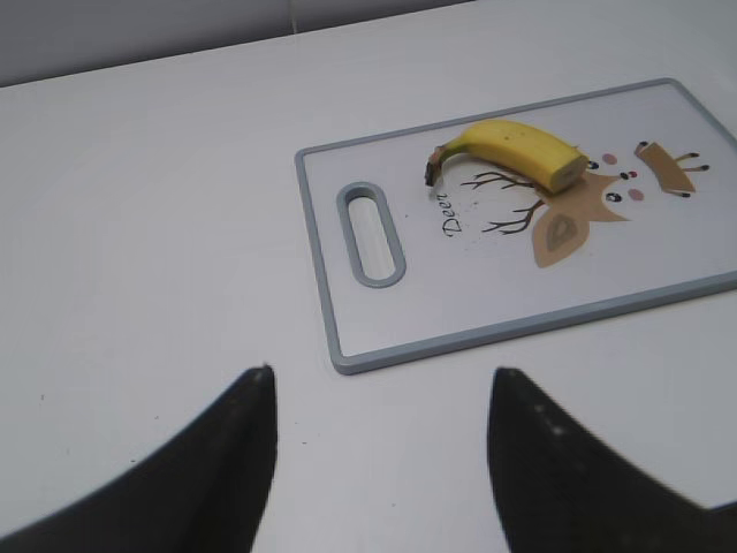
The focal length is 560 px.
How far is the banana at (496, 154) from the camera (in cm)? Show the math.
Real span: about 11.8 cm
Opposite edges: (434, 151), (587, 159)
Span in the image = sqrt((587 - 434)^2 + (159 - 151)^2) = 153 px
Distance = focal length * real span / span in the image = 560 * 11.8 / 153 = 43.2 cm
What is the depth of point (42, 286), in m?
0.442
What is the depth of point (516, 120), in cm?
51.6
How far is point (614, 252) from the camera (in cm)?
41.3
